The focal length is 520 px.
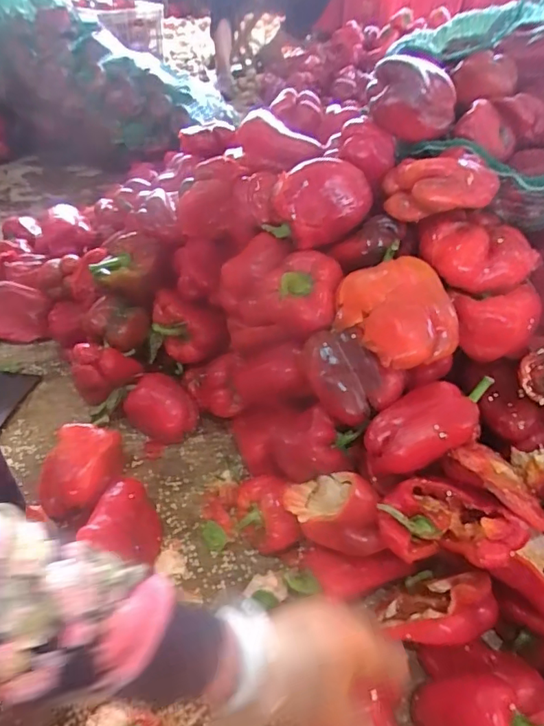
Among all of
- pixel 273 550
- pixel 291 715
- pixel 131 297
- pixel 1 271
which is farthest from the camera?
pixel 1 271

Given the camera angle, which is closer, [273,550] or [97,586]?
[97,586]

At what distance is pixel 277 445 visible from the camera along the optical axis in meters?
0.601

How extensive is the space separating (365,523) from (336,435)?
3.99 inches

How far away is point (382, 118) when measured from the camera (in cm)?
67.5

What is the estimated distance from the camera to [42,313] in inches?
33.99

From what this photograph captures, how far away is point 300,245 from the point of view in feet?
2.060

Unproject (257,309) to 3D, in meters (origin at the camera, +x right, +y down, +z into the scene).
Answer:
(-0.018, -0.068, 0.664)

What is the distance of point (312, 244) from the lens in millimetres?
633

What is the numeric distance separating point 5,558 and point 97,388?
1.512ft

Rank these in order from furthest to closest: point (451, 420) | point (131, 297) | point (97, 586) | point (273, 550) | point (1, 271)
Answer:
point (1, 271), point (131, 297), point (273, 550), point (451, 420), point (97, 586)

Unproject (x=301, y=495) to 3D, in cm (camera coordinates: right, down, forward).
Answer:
(3.2, 14.3, 56.6)

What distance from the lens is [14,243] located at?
1.030 metres

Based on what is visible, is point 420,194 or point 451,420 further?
point 420,194

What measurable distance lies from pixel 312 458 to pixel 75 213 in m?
0.693

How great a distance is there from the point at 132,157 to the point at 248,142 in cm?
92.6

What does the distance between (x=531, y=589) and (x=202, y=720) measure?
319 mm

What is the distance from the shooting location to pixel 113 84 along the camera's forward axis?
1.460 metres

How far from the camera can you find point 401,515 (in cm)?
47.4

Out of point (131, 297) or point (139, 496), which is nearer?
point (139, 496)

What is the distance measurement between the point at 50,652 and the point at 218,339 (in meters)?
0.487

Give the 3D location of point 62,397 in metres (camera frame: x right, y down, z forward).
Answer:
(-0.317, 0.051, 0.790)

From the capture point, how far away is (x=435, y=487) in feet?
1.634
